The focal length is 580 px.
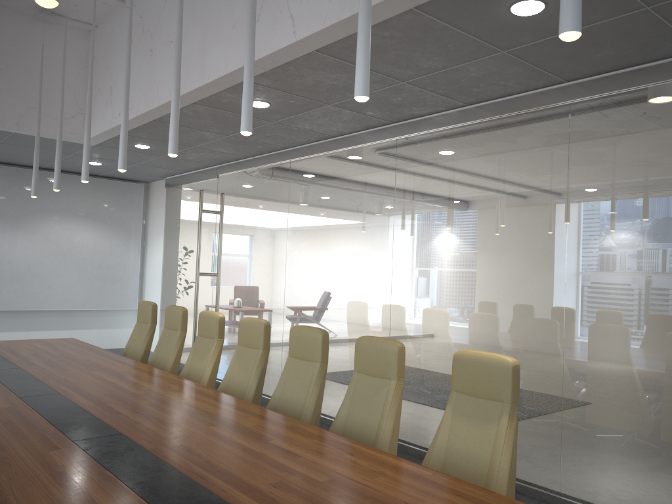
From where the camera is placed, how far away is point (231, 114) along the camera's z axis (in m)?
6.29

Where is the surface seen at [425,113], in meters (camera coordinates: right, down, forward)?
(0.91, -1.42, 5.94)

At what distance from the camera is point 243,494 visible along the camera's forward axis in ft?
7.96

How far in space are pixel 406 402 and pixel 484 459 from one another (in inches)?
114

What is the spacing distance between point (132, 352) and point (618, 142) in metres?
5.61

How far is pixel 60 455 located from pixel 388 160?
15.1 ft

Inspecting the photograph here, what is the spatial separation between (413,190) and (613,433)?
117 inches

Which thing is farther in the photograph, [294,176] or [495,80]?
[294,176]

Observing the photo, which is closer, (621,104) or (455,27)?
(455,27)

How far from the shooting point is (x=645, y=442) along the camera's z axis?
4277mm

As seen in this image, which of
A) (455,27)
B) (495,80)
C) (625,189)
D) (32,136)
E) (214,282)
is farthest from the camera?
(214,282)

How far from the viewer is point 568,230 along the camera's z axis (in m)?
4.82

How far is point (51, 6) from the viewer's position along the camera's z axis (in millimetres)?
1807

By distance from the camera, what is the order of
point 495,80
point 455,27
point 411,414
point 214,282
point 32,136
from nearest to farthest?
point 455,27
point 495,80
point 411,414
point 32,136
point 214,282

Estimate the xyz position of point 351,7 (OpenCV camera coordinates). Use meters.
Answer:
(0.10, -1.57, 3.74)

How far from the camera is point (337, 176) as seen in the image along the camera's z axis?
7.14m

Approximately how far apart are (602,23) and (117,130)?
5.63 metres

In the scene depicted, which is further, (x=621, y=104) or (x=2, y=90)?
(x=2, y=90)

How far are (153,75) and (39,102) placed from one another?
207cm

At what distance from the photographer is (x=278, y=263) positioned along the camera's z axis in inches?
315

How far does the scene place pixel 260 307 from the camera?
829cm

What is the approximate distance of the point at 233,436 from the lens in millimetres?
3272

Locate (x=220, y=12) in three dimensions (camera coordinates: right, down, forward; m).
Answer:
(-1.02, -2.10, 5.10)
